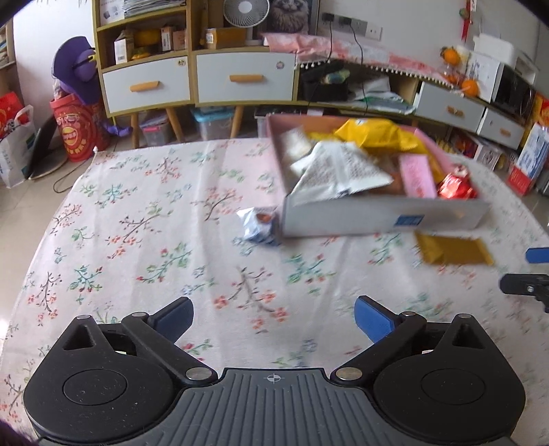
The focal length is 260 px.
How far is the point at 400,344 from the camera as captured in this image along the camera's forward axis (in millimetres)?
71

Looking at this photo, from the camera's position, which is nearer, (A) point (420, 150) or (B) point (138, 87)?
(A) point (420, 150)

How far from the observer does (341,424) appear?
0.042 m

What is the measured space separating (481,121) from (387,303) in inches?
56.18

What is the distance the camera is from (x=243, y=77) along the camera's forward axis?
80.5 centimetres

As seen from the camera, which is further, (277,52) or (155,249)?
(277,52)

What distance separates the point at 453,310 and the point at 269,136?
10.43 inches

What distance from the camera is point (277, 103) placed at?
913 mm

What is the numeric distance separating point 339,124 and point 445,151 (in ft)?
3.987

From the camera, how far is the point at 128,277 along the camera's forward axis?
0.193 meters

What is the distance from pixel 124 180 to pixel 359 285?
30.2cm

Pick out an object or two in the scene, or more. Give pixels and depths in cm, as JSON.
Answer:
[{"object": "floral tablecloth", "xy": [137, 223], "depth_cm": 23.8}, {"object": "box", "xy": [384, 215], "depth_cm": 22.0}, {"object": "small blue-white packet", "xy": [257, 225], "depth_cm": 21.8}]

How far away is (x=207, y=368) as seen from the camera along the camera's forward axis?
62mm

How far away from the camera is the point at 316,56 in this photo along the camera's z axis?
2.524 feet

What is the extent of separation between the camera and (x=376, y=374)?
0.061 metres

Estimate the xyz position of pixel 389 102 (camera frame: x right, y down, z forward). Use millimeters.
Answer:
(490, -580, 909)

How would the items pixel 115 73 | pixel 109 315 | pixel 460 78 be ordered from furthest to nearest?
1. pixel 460 78
2. pixel 115 73
3. pixel 109 315

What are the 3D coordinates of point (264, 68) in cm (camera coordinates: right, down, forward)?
(-4.1, -62.1, 79.3)
